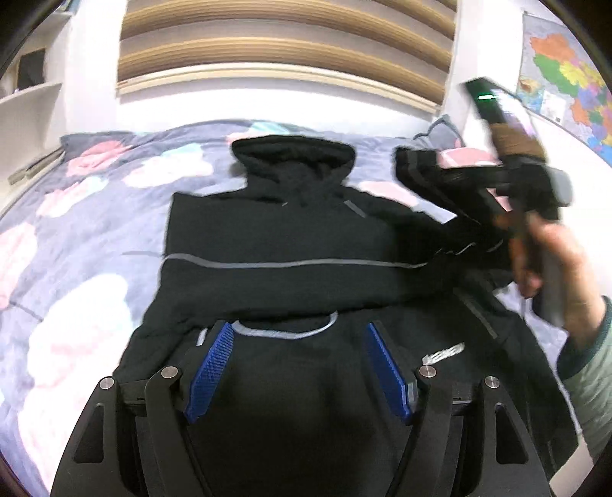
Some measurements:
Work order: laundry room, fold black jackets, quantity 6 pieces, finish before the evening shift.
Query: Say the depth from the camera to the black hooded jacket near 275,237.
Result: Roughly 31.1 centimetres
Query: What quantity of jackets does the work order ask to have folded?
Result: 6 pieces
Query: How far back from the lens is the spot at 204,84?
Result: Roughly 63.0 centimetres
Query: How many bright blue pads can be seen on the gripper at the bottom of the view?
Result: There are two bright blue pads.
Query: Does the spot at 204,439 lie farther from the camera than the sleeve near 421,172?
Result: Nope
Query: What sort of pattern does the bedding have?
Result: Pale cloud-like shapes in pastel colours
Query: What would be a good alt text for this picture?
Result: A black jacket is laid out on a bed while a hand at the right holds a dark gripper device.
